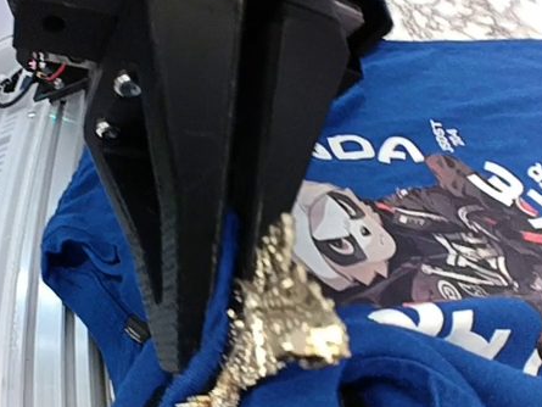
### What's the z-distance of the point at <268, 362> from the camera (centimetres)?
6.1 cm.

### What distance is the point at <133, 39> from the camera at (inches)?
3.0 in.

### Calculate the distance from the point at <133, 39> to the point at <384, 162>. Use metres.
0.207 m.

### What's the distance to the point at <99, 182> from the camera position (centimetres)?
28.2 cm.

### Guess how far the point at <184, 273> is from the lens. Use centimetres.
7.5 cm.

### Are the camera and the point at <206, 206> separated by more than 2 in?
Yes.

